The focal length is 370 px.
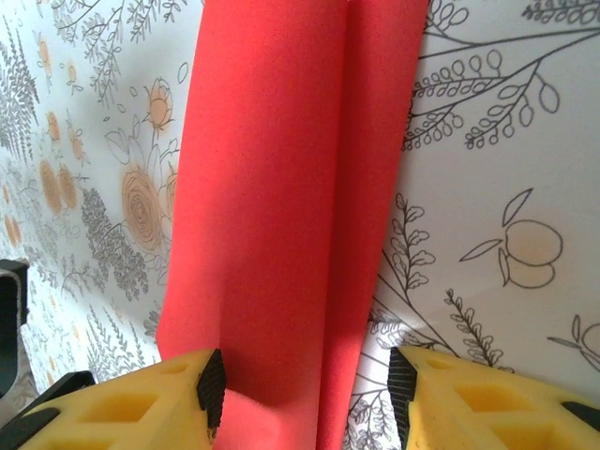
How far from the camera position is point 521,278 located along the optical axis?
0.070 m

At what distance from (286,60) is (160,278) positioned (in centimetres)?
13.5

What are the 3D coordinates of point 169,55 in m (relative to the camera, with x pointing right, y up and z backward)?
(-0.048, 0.061, -0.131)

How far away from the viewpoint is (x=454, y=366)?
0.252ft

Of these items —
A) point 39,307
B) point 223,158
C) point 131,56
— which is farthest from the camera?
point 39,307

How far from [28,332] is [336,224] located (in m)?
0.589

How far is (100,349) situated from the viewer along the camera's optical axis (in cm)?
27.7

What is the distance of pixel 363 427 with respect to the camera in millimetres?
108

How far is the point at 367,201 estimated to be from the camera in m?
0.081

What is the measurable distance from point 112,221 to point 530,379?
0.667 ft

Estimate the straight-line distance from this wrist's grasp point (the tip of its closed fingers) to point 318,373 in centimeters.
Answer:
0.5

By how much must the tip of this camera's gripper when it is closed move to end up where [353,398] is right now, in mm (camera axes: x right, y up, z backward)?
(14, -16, -15)

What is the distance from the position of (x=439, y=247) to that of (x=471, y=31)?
4.3 cm

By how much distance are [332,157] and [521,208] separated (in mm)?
38

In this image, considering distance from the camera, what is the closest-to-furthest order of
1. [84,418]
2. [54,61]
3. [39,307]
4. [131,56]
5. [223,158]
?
[84,418]
[223,158]
[131,56]
[54,61]
[39,307]

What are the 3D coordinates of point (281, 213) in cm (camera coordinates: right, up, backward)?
(-0.5, 0.3, -8.1)

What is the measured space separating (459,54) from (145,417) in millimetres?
86

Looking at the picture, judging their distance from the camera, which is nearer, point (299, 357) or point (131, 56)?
point (299, 357)

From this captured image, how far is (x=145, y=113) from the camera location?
0.498 feet

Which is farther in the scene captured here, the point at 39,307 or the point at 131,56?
the point at 39,307

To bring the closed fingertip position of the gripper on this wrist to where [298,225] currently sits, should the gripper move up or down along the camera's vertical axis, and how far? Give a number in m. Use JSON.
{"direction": "up", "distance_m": 0.035}

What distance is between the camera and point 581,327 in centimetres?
6.5

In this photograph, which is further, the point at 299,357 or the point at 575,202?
the point at 299,357

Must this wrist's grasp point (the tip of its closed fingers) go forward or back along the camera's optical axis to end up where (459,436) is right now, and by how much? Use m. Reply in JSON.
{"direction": "back", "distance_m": 0.037}

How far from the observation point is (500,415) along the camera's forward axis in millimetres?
60

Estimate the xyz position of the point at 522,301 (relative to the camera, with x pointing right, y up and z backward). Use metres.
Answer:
(0.043, -0.015, -0.071)

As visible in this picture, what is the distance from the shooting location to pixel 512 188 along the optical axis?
0.223ft
